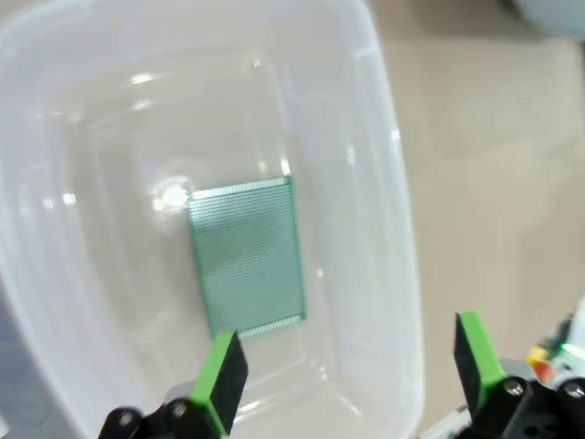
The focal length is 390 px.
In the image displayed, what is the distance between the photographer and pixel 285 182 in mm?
297

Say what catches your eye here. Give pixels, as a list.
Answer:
- clear box [390,174]

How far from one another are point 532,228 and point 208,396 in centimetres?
48.9

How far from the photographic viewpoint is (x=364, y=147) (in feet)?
0.735

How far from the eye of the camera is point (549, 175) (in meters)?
0.452

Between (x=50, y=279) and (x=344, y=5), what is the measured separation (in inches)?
10.21

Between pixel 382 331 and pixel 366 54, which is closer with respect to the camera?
pixel 366 54

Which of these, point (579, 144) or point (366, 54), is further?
point (579, 144)

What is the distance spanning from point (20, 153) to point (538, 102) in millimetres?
561

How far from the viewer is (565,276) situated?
51.2cm

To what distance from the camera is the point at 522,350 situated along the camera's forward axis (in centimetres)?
49.0

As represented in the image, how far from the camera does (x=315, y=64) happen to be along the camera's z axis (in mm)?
237

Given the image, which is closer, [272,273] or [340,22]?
[340,22]

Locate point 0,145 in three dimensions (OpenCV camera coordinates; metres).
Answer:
(-0.148, -0.037, 0.154)

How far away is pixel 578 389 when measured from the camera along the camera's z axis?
75 millimetres

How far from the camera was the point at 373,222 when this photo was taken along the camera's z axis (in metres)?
0.240

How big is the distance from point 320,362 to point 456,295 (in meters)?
0.177

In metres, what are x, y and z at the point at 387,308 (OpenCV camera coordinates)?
(0.064, 0.061, 0.254)
